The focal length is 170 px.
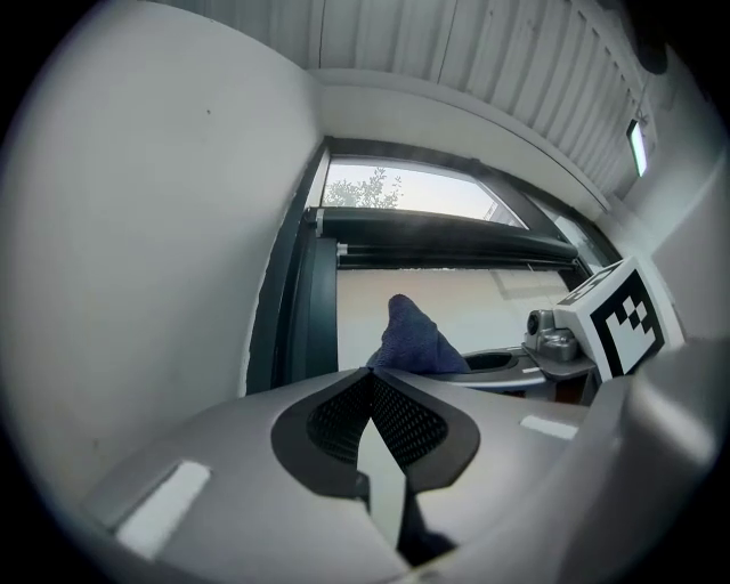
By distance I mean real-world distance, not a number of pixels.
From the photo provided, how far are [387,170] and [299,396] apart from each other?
1133 mm

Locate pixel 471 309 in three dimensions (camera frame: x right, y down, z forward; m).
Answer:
(0.204, 0.039, 0.307)

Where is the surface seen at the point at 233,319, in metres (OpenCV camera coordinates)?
(-0.129, 0.029, 0.139)

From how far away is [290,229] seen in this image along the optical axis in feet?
0.810

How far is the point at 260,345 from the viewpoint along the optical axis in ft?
0.489

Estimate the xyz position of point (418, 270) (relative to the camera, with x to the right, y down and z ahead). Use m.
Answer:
(0.104, -0.039, 0.344)

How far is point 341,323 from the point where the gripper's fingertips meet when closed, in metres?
0.165

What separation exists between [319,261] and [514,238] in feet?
1.416

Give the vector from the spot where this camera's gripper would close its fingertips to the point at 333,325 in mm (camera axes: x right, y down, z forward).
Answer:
(-45, -14, 74)

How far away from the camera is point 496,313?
0.307 meters

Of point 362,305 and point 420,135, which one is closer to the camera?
point 362,305

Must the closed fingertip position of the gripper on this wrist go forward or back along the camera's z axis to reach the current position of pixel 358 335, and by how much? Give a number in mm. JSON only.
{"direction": "forward", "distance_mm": 150}

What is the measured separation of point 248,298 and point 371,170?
3.283 feet

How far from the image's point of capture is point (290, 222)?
257 millimetres

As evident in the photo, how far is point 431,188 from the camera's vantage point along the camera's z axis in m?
0.855

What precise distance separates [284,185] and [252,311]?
249 mm

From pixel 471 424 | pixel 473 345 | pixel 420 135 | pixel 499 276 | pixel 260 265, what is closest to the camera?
pixel 471 424

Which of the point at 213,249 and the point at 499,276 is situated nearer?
the point at 213,249

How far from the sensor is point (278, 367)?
0.148 meters

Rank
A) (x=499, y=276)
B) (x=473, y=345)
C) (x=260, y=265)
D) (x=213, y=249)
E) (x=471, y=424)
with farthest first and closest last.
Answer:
(x=499, y=276), (x=473, y=345), (x=260, y=265), (x=213, y=249), (x=471, y=424)

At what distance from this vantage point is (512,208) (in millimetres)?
657

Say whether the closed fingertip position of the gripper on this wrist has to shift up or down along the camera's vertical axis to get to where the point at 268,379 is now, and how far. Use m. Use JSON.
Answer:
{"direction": "down", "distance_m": 0.027}

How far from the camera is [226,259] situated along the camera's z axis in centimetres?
13.5

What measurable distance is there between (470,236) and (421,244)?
0.358ft

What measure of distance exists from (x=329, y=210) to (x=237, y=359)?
24.6 centimetres

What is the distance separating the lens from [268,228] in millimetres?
224

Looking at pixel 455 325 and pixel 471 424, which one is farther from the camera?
pixel 455 325
